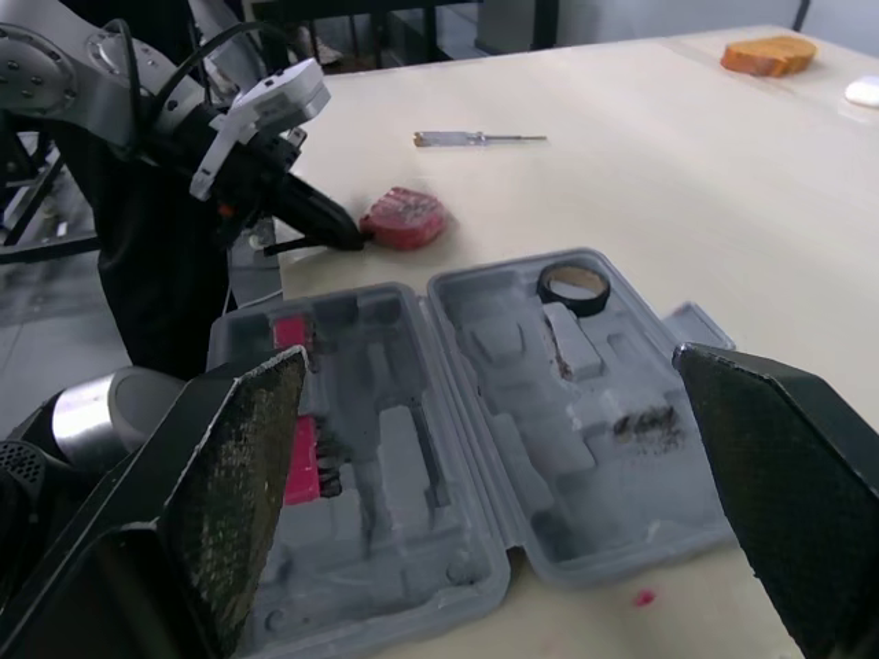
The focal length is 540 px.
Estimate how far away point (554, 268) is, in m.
0.347
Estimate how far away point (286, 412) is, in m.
0.089
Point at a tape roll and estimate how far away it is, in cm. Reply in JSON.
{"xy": [563, 282], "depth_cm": 33.9}
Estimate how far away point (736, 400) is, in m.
0.081
